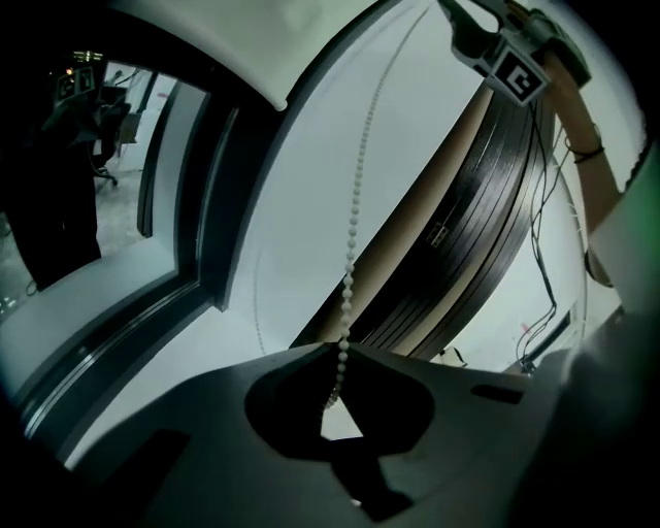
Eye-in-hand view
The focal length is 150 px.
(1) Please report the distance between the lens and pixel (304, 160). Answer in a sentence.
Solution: In camera coordinates, pixel (304, 160) has a depth of 26.3 cm.
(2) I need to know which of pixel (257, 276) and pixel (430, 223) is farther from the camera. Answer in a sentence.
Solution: From the camera's viewpoint, the farther of pixel (257, 276) and pixel (430, 223) is pixel (257, 276).
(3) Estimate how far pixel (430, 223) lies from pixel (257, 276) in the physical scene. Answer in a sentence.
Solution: Pixel (430, 223) lies at a distance from pixel (257, 276) of about 48.7 cm.
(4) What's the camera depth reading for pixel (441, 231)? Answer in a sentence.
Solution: In camera coordinates, pixel (441, 231) has a depth of 34.4 cm.
